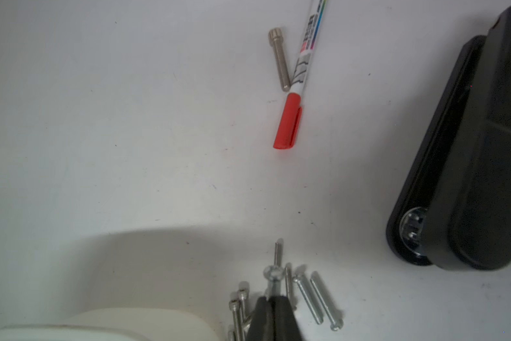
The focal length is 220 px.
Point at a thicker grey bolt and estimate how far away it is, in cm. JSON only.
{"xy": [279, 58], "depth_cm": 18.1}
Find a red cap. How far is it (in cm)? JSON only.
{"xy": [289, 122], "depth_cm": 16.7}
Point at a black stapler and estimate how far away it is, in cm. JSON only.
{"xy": [494, 159], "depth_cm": 10.0}
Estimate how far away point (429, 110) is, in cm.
15.7
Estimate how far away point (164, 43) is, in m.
0.21
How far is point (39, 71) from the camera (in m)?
0.24
